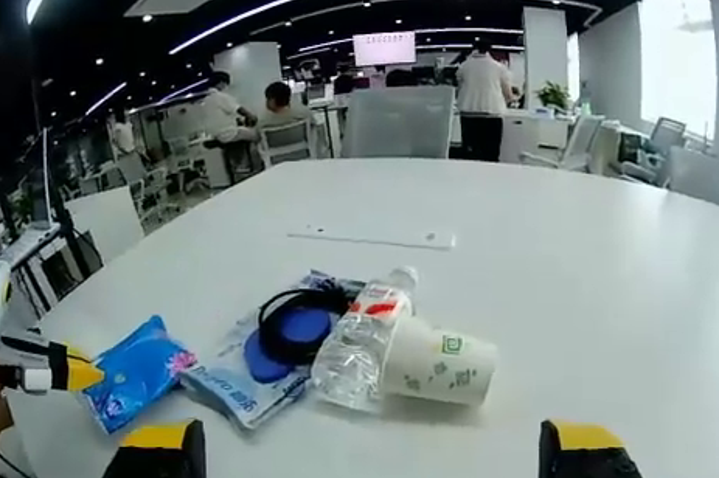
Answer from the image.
Q: If a pointer landed on the paper cup at <432, 362> when it was meant for the blue packet at <142, 367>, which direction would correct it, right or left?
A: left
Q: If paper is unrolled rightward across the image from beyond both, which of the paper cup at <432, 362> or the blue packet at <142, 367> vanishes under it first?
A: the blue packet
